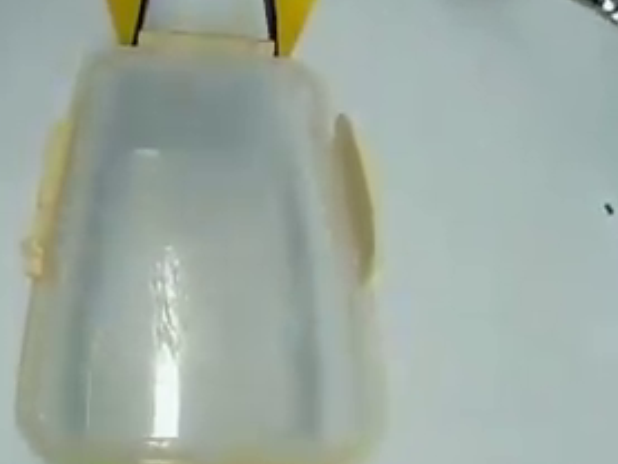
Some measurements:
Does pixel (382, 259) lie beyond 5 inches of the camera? yes
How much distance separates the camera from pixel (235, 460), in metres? Maybe 0.167 metres.
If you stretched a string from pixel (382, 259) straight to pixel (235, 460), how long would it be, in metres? 0.133 metres
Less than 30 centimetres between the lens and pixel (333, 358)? yes
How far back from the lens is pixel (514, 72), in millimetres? Roughly 425 millimetres.
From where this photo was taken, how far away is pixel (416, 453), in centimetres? Roughly 20.4 centimetres from the viewpoint.
